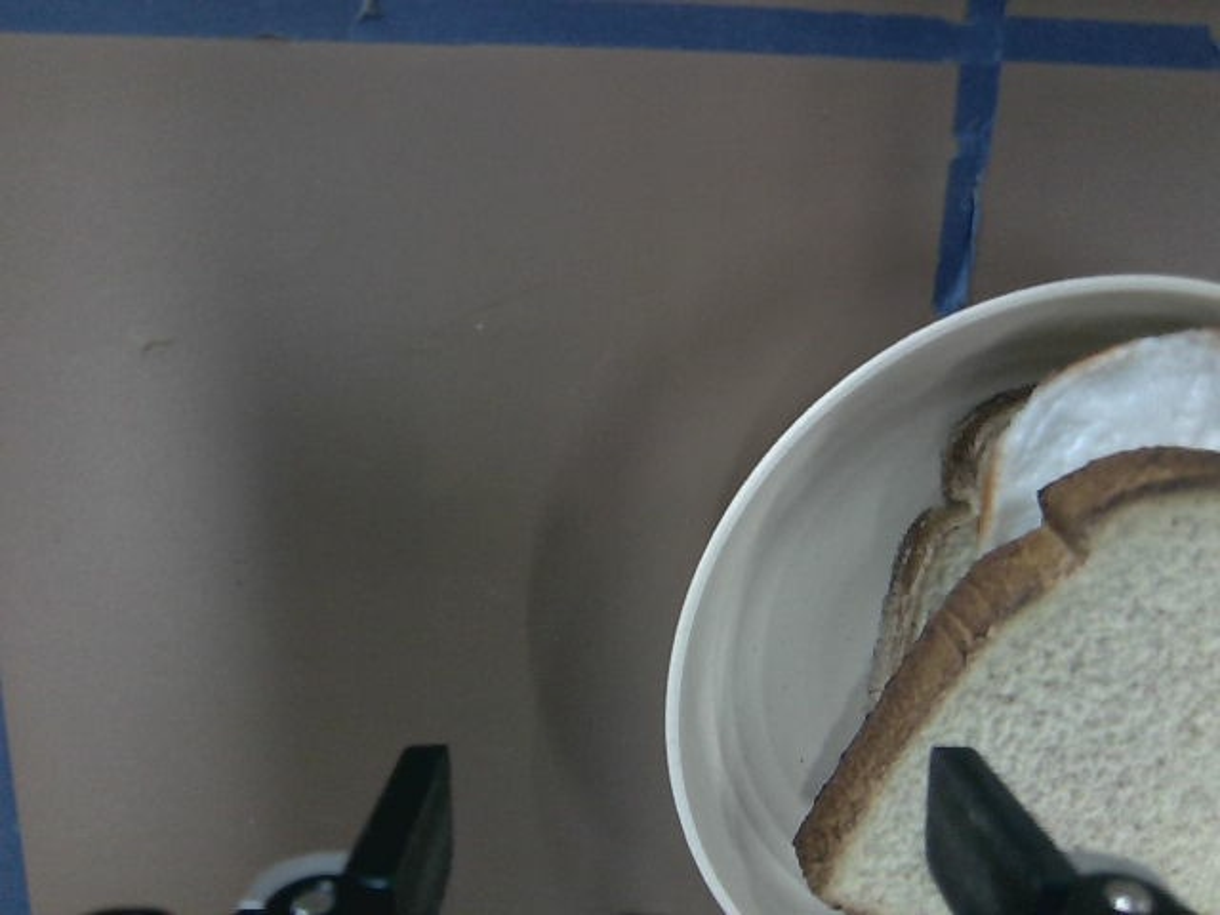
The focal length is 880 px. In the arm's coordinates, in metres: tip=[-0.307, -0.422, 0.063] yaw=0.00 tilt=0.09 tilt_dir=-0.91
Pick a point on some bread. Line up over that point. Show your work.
Bread: pixel (1064, 662)
Spot straight below the gripper: (648, 630)
Offset right in the image ≈ 0.087 m
Offset up in the image ≈ 0.005 m (measured parallel to the ground, though from here the point appears below the landing spot)
Image right, in the arm's axes = (cos(yaw), sin(yaw)) = (cos(0.00), sin(0.00)) = (1.000, 0.000)
Image up, in the arm's axes = (-sin(yaw), cos(yaw)) = (0.000, 1.000)
Move = offset right × image right + offset up × image up = 0.087 × (1.000, 0.000) + 0.005 × (0.000, 1.000) = (0.087, 0.005) m
New position = tip + move = (-0.307, -0.422) + (0.087, 0.005) = (-0.220, -0.417) m
Length of the move = √(0.087² + 0.005²) = 0.087 m
Lined up already (within 0.02 m)? 0.087 ≥ 0.02, so no
